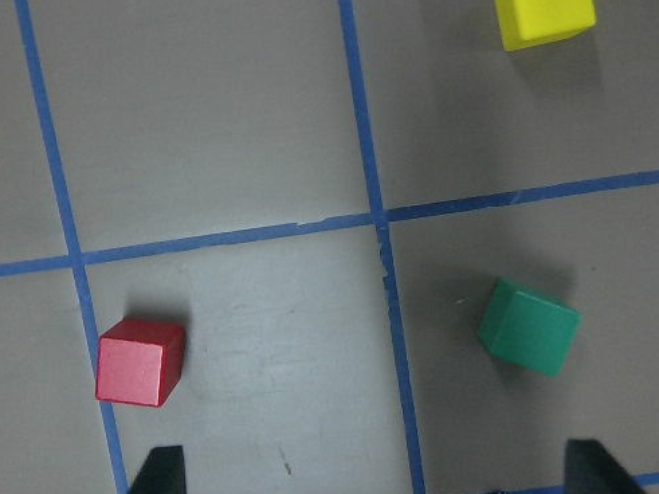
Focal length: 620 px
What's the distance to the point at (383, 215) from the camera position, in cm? around 47.3 centimeters
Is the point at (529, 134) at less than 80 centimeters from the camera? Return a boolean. true
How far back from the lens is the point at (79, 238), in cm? around 48.4 centimeters
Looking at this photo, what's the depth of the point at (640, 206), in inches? around 18.4 inches
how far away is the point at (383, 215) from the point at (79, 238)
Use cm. around 23.7 centimeters
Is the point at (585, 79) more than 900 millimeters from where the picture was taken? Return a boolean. false
